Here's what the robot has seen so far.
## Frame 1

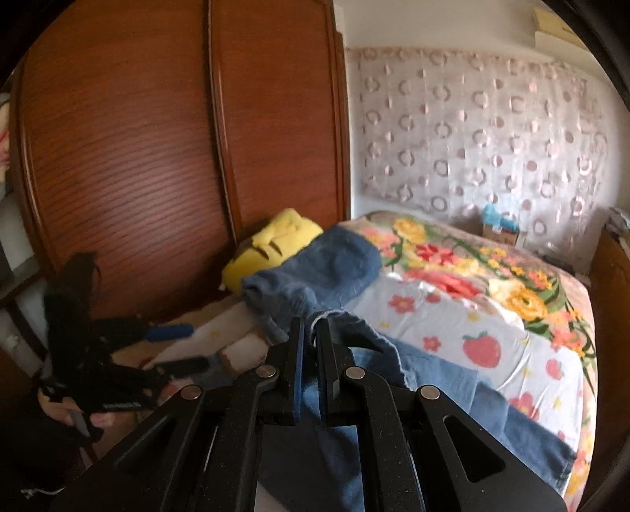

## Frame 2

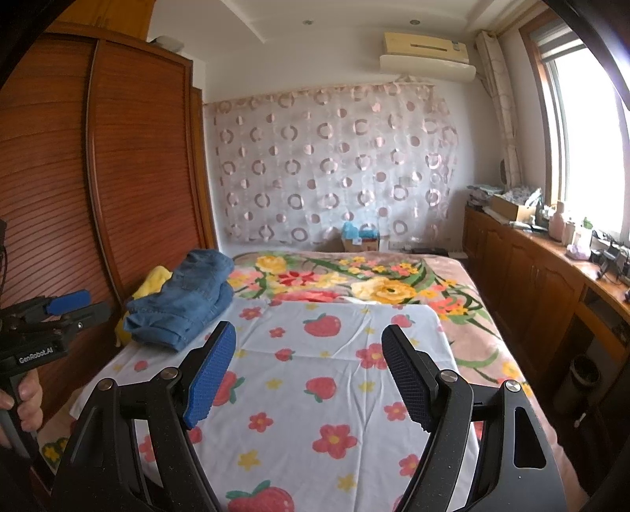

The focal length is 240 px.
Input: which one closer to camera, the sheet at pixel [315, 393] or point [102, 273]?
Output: the sheet at pixel [315, 393]
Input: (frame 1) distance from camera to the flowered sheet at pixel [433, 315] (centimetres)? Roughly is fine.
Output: about 38 centimetres
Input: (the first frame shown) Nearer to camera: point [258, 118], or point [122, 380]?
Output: point [122, 380]
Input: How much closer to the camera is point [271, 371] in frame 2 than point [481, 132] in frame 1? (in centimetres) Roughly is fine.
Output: 89 centimetres
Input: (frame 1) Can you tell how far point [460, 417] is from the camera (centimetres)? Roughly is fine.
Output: about 5 centimetres
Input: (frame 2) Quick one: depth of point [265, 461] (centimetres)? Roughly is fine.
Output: about 22 centimetres
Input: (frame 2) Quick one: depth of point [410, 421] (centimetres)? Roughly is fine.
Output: about 25 centimetres
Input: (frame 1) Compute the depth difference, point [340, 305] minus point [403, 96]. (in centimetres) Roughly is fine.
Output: about -113 centimetres
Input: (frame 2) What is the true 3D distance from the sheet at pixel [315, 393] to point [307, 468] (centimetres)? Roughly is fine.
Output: about 13 centimetres
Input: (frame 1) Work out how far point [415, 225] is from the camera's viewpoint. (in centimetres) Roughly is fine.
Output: about 128 centimetres
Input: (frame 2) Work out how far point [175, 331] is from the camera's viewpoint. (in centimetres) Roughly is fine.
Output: about 40 centimetres
